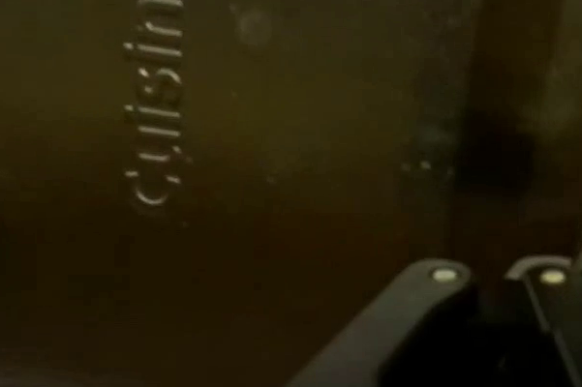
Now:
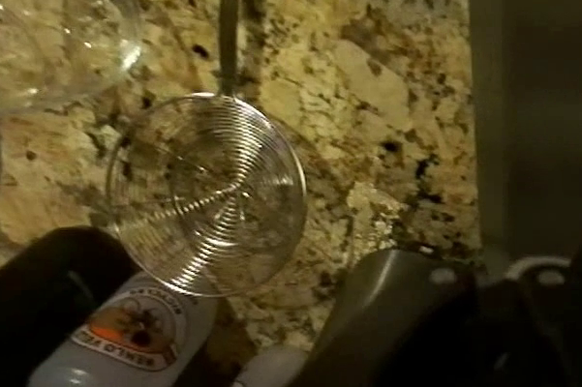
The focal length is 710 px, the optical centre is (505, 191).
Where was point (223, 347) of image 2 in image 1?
out of view
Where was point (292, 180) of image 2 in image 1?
out of view
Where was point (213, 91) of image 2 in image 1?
out of view
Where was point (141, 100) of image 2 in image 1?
out of view
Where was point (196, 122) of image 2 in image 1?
out of view
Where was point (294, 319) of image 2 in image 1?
out of view
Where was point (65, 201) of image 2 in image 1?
out of view
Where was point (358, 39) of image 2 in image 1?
out of view
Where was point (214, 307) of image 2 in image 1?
out of view
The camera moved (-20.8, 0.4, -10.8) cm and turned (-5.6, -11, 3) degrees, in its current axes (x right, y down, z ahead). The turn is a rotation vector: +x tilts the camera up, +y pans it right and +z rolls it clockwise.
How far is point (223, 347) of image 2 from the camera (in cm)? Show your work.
Same point in image 1: out of view, so can't triangulate
Depth by eye ~ 60.1 cm
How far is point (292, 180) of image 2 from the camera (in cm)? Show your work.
Same point in image 1: out of view, so can't triangulate
Depth by eye ~ 51.9 cm
